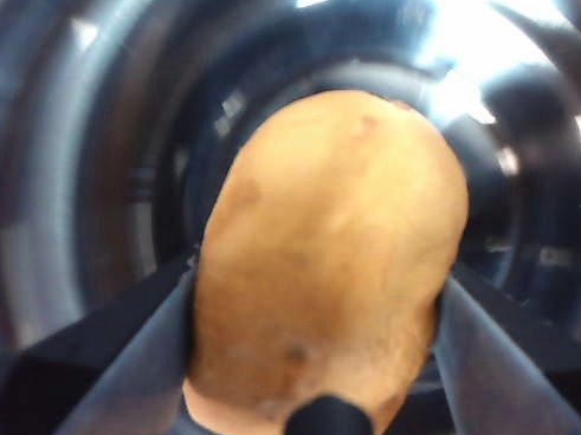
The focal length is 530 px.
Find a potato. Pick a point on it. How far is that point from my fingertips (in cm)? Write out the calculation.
Where the fingertips would meet: pixel (321, 259), depth ≈ 13.4 cm
Potato: pixel (337, 222), depth ≈ 9.7 cm
Ahead = object depth − fingertip depth = 9.7 − 13.4 = -3.7 cm
Right of the fingertips ≈ 0.3 cm
Down from the fingertips ≈ -1.4 cm
Total distance = √(ahead² + right² + down²) = √((-3.7)² + 0.3² + (-1.4)²) = 4.0 cm
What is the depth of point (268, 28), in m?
0.188
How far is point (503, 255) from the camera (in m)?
0.198
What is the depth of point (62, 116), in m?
0.177
